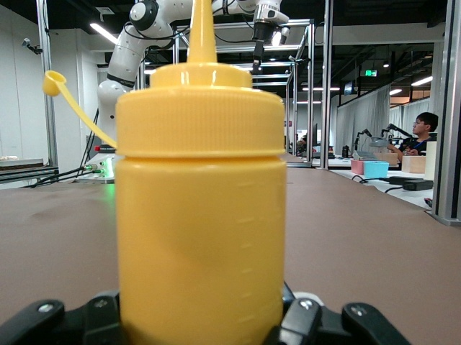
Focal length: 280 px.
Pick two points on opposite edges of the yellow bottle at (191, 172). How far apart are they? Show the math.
Actual size ≈ 5.4 cm
Edge pixels: (116, 172), (285, 172)
Size in the image = 285 - 116 = 169 px
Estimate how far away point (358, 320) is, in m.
0.099
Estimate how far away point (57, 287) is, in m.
0.284
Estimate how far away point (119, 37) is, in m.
1.055
